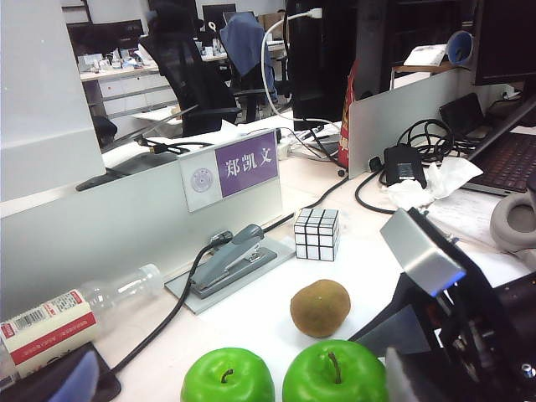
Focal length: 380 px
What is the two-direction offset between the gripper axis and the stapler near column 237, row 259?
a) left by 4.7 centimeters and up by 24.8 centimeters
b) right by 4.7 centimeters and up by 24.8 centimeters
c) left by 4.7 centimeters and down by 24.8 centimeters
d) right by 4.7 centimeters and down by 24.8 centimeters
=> c
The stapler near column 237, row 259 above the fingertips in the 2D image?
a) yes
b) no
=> a
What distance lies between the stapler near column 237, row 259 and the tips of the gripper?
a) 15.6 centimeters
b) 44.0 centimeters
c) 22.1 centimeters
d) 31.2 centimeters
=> b
